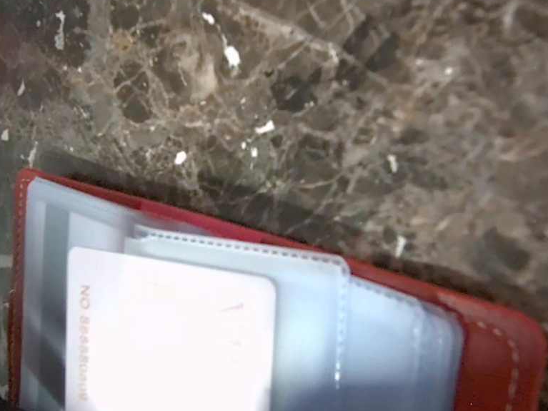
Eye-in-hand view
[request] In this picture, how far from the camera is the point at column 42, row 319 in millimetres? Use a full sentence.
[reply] Relative to the camera, the point at column 42, row 319 sits at a depth of 147 mm.
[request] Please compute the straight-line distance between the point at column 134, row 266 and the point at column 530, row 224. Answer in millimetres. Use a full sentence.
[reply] The direct distance between the point at column 134, row 266 and the point at column 530, row 224 works out to 79 mm.
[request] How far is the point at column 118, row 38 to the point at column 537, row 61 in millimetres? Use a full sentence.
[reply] The point at column 118, row 38 and the point at column 537, row 61 sit about 114 mm from each other.
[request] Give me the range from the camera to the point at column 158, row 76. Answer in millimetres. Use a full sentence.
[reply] The distance between the lens and the point at column 158, row 76 is 133 mm.
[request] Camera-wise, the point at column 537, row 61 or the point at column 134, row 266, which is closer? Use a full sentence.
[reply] Between the point at column 537, row 61 and the point at column 134, row 266, the one closer to the camera is the point at column 537, row 61.
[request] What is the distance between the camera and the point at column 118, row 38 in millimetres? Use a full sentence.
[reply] The picture puts the point at column 118, row 38 at a depth of 143 mm.
